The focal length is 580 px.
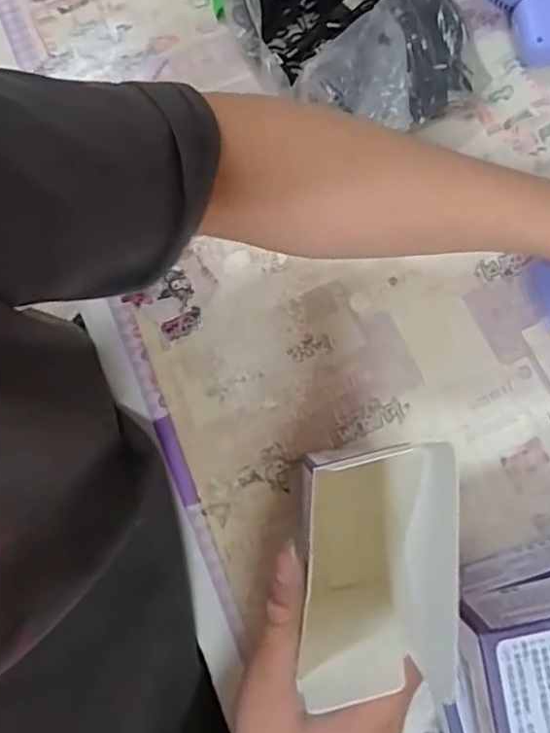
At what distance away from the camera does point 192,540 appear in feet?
1.309

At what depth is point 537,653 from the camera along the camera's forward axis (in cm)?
28.7

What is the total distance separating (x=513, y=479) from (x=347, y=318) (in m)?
0.149

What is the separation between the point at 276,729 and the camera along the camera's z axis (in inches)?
11.73

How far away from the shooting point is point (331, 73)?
1.140 ft

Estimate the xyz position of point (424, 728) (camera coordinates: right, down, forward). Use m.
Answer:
(0.090, 0.198, 0.379)

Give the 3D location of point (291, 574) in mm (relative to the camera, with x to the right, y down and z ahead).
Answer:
(11, 93, 307)

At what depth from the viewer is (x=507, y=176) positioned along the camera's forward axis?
29.9 centimetres

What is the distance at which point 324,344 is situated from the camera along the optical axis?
1.329ft

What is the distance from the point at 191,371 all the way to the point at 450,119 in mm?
276

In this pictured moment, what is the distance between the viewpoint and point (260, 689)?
0.304 metres

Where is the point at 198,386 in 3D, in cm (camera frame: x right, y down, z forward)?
(-4.7, 0.7, 40.7)

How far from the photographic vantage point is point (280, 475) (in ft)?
1.303

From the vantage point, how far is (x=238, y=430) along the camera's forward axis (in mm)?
403

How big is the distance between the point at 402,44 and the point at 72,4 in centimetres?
27.7

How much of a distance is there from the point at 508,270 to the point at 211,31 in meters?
0.306

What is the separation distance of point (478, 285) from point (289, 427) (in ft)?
0.542

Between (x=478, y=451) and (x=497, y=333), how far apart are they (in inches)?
3.15
